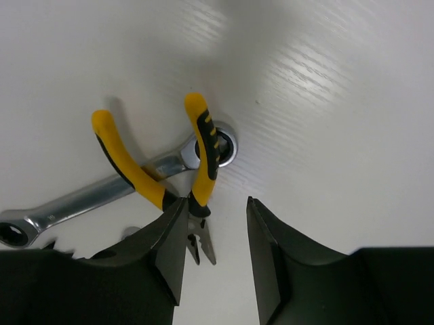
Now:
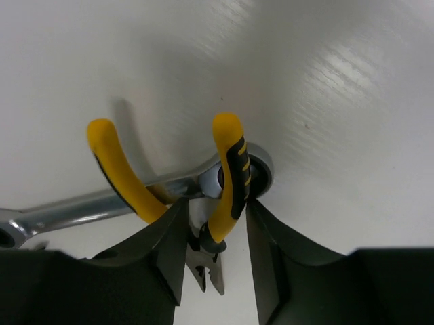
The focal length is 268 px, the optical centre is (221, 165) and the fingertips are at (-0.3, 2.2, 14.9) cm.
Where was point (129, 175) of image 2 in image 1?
[127, 156]
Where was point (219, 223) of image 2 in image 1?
[200, 187]
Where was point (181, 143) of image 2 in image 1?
[164, 128]
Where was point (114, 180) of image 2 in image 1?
[116, 160]
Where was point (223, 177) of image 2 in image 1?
[198, 147]
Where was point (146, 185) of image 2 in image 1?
[140, 166]
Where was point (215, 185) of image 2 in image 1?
[194, 157]
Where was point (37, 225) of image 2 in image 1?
[48, 218]
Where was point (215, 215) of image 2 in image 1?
[196, 181]
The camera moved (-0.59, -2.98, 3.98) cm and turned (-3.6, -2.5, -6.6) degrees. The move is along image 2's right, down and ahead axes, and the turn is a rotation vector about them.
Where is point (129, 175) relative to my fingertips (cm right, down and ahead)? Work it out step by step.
In image 1: (127, 156)
Lens distortion: small
Without the rotation = (127, 156) rotated by (3.6, 2.5, 6.6) degrees = (142, 129)
Disparity in y = 129 - 175 = -46 px
Pixels from centre = 129 - 165 = -36 px
Depth = (focal length * move down - pixels from centre * move ahead) / disparity = (268 * (-2.98) - (-36) * 3.98) / (-46) = (-798.64 - (-143.28)) / (-46) = -655.36 / (-46) = 14.2 cm
Right of the camera = (x - centre x) * depth / focal length = (129 - 221) * 14.2 / 268 = -4.9 cm
Down from the camera = (y - centre y) * depth / focal length = (175 - 165) * 14.2 / 268 = 0.5 cm
Offset = (right, down, depth) - fingertips = (-4.9, 0.5, 14.2) - (-0.3, 2.2, 14.9) = (-4.6, -1.7, -0.7) cm
Between the fingers? maybe
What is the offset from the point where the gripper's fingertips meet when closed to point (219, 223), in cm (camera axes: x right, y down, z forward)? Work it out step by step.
In image 1: (200, 187)
Lens distortion: small
Without the rotation = (200, 187) rotated by (3.6, 2.5, 6.6) degrees = (210, 168)
Disparity in y = 168 - 223 = -55 px
Pixels from centre = 168 - 165 = 3 px
Depth = (focal length * move down - pixels from centre * move ahead) / disparity = (268 * (-2.98) - 3 * 3.98) / (-55) = (-798.64 - 11.94) / (-55) = -810.58 / (-55) = 14.7 cm
Right of the camera = (x - centre x) * depth / focal length = (219 - 221) * 14.7 / 268 = -0.1 cm
Down from the camera = (y - centre y) * depth / focal length = (223 - 165) * 14.7 / 268 = 3.2 cm
Offset = (right, down, depth) - fingertips = (-0.1, 3.2, 14.7) - (-0.3, 2.2, 14.9) = (0.2, 1.0, -0.2) cm
Between the fingers? yes
